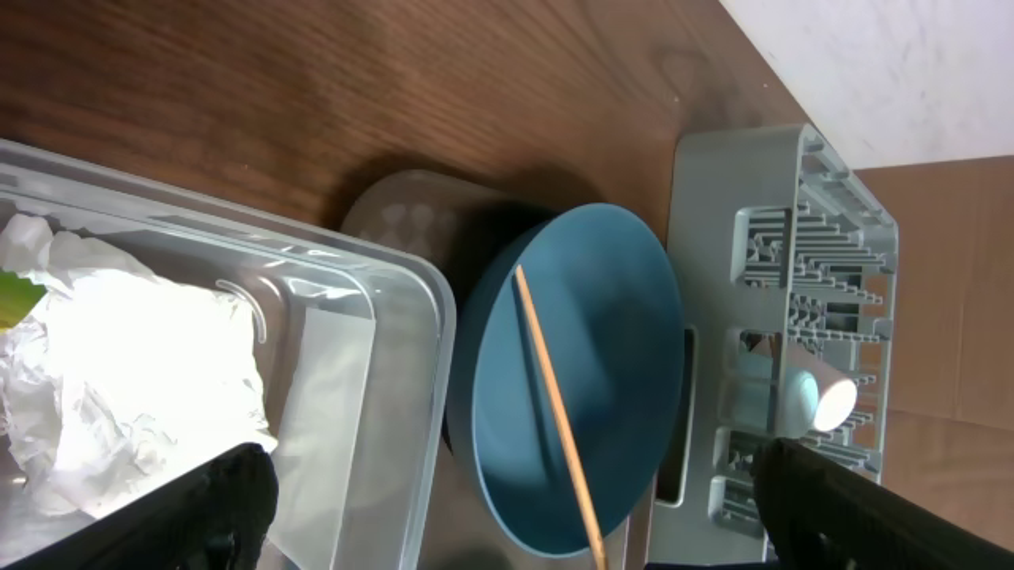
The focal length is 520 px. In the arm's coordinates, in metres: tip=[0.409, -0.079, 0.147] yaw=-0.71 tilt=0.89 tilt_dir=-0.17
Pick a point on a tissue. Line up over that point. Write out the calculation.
Tissue: pixel (132, 385)
Spot straight below the gripper: (237, 362)
Offset right in the image ≈ -0.034 m
Offset up in the image ≈ -0.002 m
Image right, in the arm's axes = (cos(yaw), sin(yaw)) = (cos(-0.71), sin(-0.71)) = (0.758, -0.652)
Image up, in the arm's axes = (-sin(yaw), cos(yaw)) = (0.652, 0.758)
Move = offset right × image right + offset up × image up = -0.034 × (0.758, -0.652) + (-0.002) × (0.652, 0.758) = (-0.027, 0.021) m
Target = tip + move = (0.409, -0.079) + (-0.027, 0.021) = (0.382, -0.058) m
Distance to move = √((-0.027)² + 0.021²) = 0.034 m
Lined up already (within 0.02 m)? 0.034 ≥ 0.02, so no
